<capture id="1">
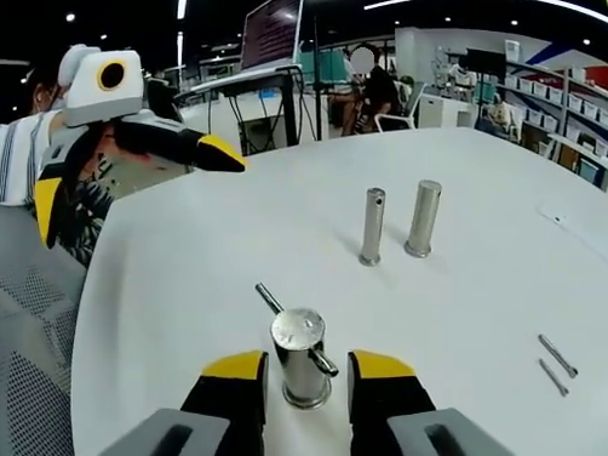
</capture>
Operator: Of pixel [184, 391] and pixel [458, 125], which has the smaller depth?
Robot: pixel [184, 391]
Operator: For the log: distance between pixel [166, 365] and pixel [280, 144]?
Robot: about 83.9 in
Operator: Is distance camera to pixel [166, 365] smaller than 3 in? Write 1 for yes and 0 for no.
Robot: 0
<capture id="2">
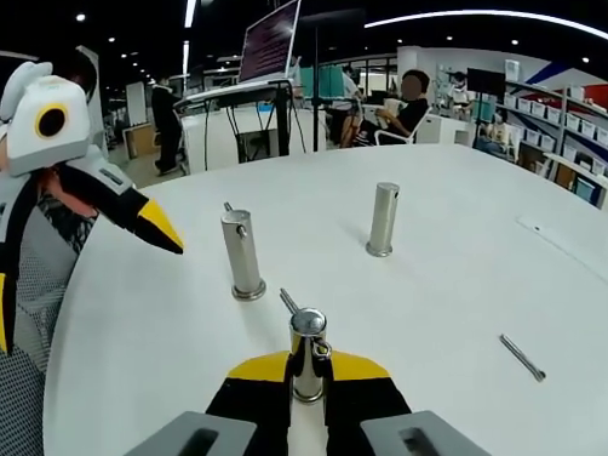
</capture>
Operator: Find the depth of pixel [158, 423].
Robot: about 3.5 in
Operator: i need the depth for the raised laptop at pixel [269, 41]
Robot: about 22.6 in
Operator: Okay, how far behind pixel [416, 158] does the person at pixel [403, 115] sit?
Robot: about 53.1 in
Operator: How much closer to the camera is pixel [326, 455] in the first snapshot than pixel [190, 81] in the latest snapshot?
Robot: 151.2 in
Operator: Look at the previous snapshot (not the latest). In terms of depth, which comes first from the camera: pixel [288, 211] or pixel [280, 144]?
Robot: pixel [288, 211]
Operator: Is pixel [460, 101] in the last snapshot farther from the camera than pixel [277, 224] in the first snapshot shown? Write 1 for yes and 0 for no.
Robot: 1
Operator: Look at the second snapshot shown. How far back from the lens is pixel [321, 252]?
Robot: about 9.1 in
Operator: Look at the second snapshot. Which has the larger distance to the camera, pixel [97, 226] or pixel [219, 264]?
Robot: pixel [97, 226]
